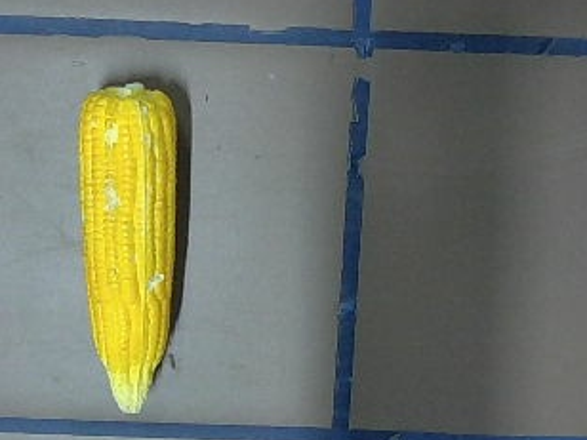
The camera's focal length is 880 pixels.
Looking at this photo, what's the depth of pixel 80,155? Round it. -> 0.46 meters
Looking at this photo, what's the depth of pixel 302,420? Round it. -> 0.54 meters
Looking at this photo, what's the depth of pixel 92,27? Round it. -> 0.48 meters
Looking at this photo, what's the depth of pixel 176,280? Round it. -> 0.51 meters
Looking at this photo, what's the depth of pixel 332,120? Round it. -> 0.49 meters
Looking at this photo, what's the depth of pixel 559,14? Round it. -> 0.48 meters
